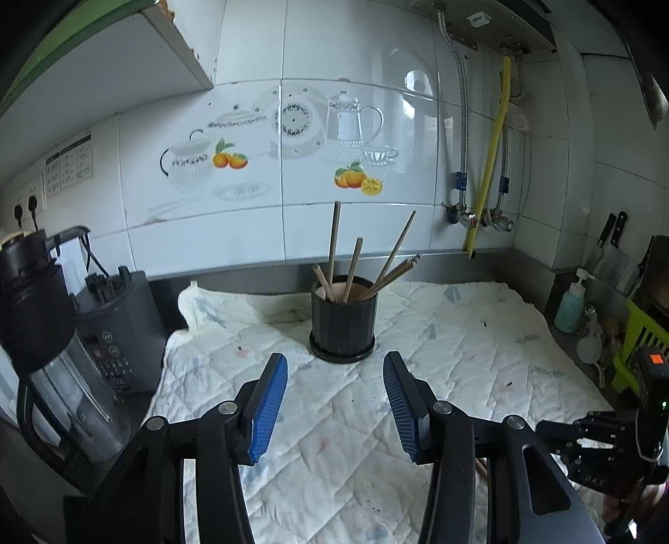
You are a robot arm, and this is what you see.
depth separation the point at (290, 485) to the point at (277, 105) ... 14.8 cm
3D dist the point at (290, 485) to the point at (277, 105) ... 56.5 cm
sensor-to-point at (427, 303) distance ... 55.0 cm
